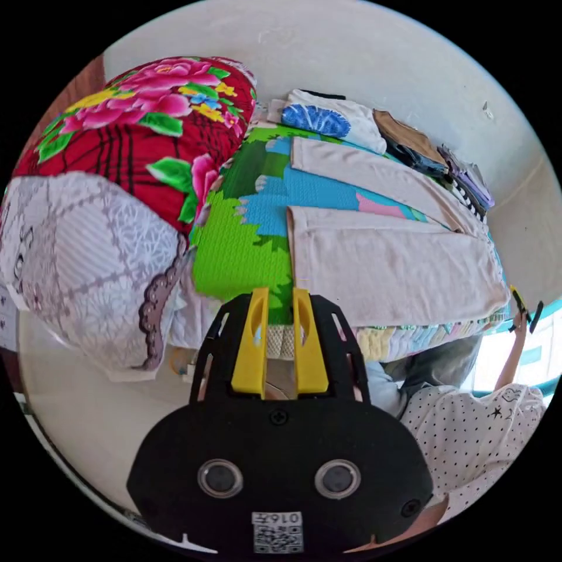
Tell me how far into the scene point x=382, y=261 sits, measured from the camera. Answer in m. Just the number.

0.253

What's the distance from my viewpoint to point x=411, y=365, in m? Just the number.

0.579

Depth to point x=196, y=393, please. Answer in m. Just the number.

0.055

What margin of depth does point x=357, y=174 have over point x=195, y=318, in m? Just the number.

0.121

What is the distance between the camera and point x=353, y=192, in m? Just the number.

0.300

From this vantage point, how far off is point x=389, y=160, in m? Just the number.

0.397

